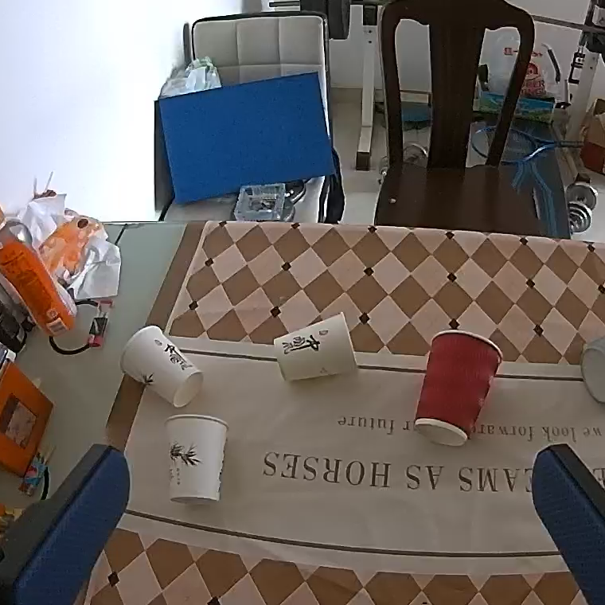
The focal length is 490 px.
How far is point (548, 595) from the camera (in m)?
0.413
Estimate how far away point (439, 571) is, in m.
0.444
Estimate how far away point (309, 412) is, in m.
0.569
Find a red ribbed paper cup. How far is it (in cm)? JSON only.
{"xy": [464, 362], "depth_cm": 51.8}
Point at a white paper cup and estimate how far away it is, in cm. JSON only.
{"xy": [150, 359], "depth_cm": 55.2}
